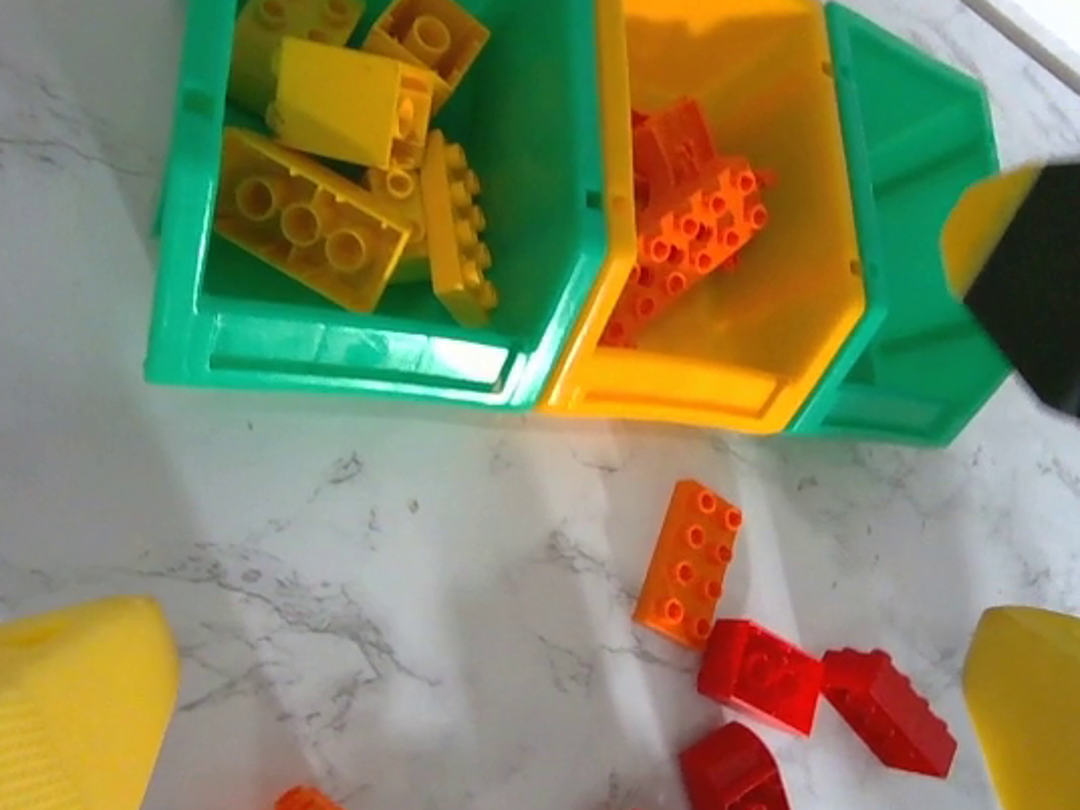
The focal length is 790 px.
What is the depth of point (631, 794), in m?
0.30
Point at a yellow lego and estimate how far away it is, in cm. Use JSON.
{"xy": [285, 208], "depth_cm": 24.3}
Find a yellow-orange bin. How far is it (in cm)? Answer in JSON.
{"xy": [696, 23], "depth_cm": 32.7}
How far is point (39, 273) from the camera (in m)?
0.23
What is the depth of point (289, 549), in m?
0.25
